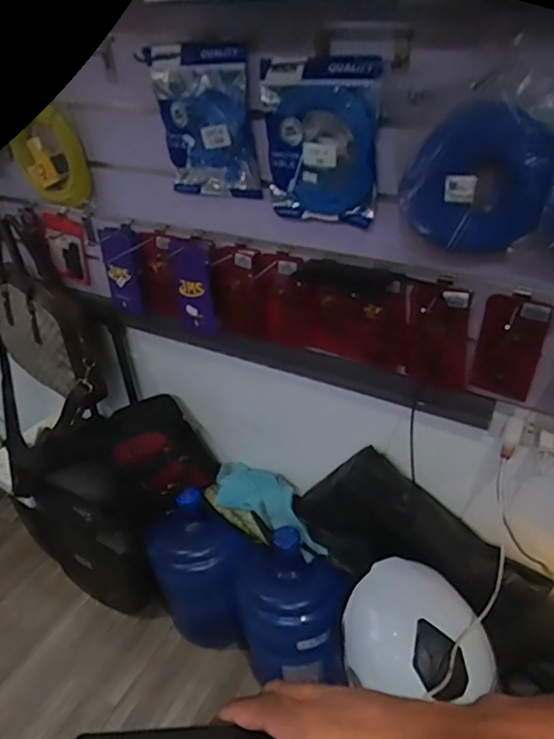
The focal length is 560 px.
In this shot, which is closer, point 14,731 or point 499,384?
point 499,384

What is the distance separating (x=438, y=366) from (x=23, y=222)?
0.980m

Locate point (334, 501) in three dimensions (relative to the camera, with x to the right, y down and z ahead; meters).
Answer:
(0.117, 0.270, 1.150)

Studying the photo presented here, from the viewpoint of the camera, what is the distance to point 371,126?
0.801 m

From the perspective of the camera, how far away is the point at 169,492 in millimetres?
1316

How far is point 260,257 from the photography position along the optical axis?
0.988 metres

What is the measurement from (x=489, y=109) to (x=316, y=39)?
26.6cm

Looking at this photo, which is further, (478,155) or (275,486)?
(275,486)

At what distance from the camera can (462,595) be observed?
37.93 inches

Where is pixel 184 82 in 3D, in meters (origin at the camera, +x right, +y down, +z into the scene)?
(-0.152, -0.469, 0.921)

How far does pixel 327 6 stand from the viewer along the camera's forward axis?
2.601 ft

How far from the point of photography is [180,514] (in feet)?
4.328

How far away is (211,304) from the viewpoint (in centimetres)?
107.7

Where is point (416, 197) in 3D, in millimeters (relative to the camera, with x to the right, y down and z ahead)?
(188, -231, 758)

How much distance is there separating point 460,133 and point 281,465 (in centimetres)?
82.5

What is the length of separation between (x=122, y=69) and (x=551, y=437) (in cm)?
96.6

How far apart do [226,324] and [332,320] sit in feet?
0.737

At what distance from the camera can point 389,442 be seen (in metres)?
1.104

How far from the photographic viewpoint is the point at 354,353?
39.20 inches

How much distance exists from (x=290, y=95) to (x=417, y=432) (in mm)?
596

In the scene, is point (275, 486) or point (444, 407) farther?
point (275, 486)

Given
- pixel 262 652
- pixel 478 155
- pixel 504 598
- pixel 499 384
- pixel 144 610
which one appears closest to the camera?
pixel 478 155

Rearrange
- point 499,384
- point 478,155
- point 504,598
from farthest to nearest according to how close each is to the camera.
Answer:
1. point 504,598
2. point 499,384
3. point 478,155
